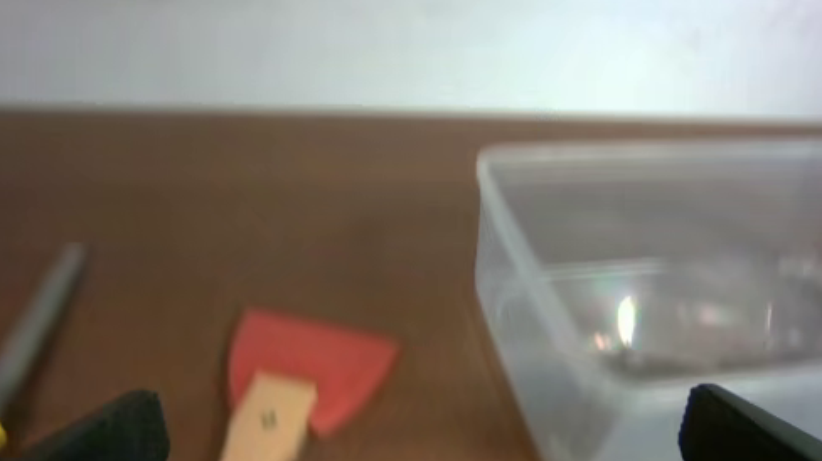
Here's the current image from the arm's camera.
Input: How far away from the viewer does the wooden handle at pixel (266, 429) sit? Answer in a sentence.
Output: The range from the camera to the wooden handle at pixel (266, 429) is 26.4 centimetres.
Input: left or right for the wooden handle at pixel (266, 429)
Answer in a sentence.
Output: From the hand's current position, the wooden handle at pixel (266, 429) is to the left.
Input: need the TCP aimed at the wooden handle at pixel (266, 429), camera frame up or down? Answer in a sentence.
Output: In this camera frame, the fingers aim at the wooden handle at pixel (266, 429) once they move down.
